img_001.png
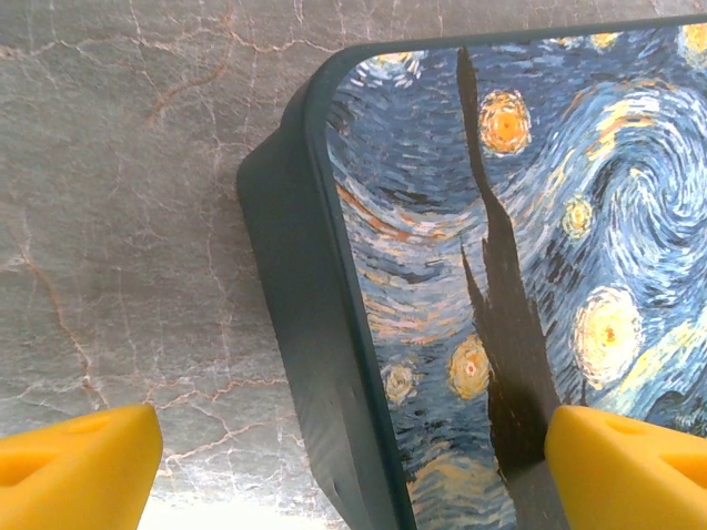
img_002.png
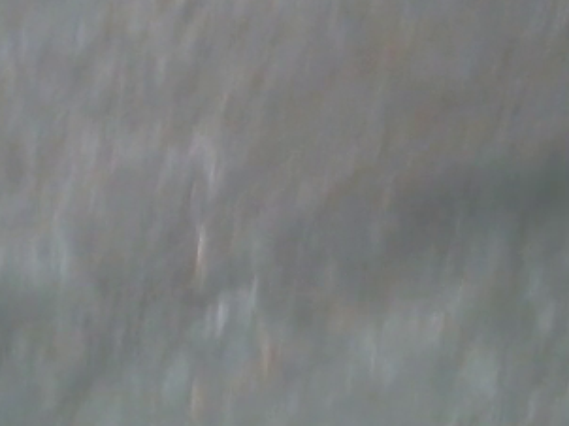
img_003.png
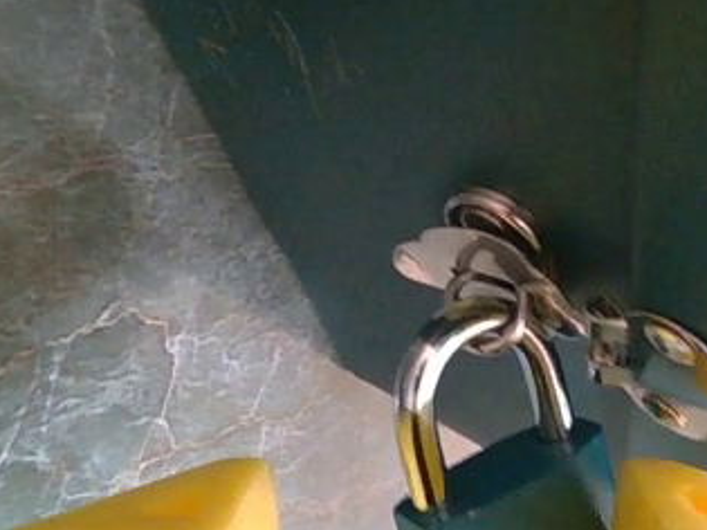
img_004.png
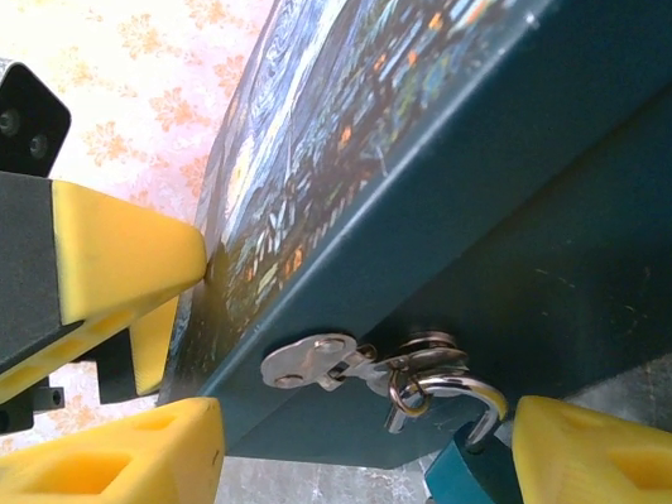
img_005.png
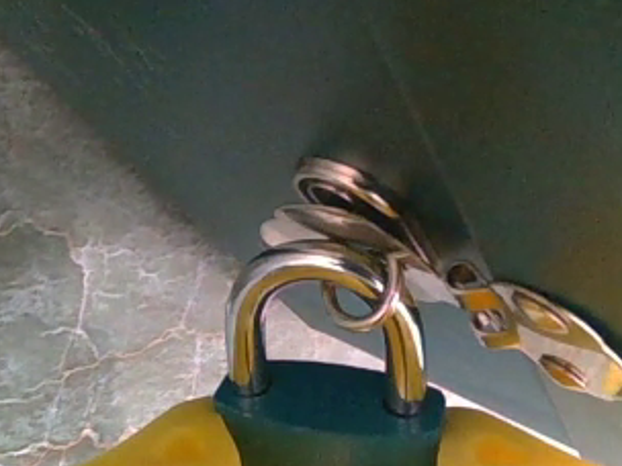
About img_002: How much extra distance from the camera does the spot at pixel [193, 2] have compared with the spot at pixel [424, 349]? approx. 8.5 cm
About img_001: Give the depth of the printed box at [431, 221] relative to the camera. approx. 7.8 cm
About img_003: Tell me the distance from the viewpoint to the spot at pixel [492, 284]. approx. 9.2 cm
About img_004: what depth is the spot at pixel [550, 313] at approx. 8.1 cm
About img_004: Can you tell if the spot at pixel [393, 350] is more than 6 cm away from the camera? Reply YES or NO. YES
